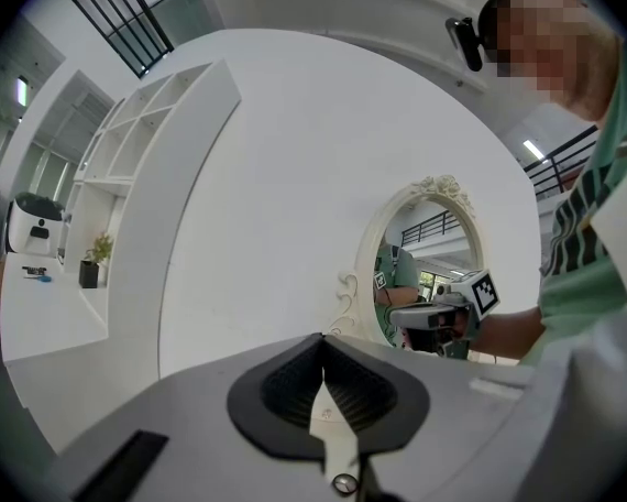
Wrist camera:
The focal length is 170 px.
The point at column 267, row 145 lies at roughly 24 in from the camera.
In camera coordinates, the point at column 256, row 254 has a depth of 22 in.
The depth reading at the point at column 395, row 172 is 22 in.
